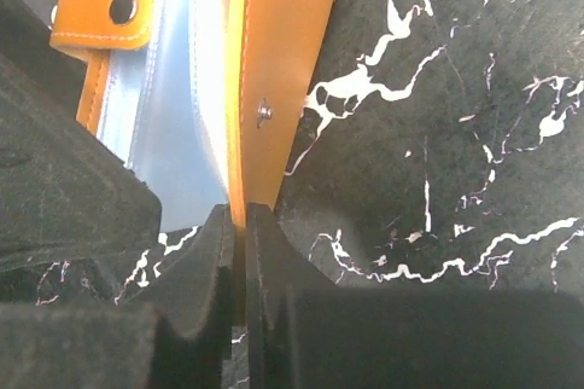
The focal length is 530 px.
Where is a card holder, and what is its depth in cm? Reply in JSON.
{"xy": [193, 27], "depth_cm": 14.3}
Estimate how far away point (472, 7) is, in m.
0.162
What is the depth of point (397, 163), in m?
0.178
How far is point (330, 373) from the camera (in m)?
0.031
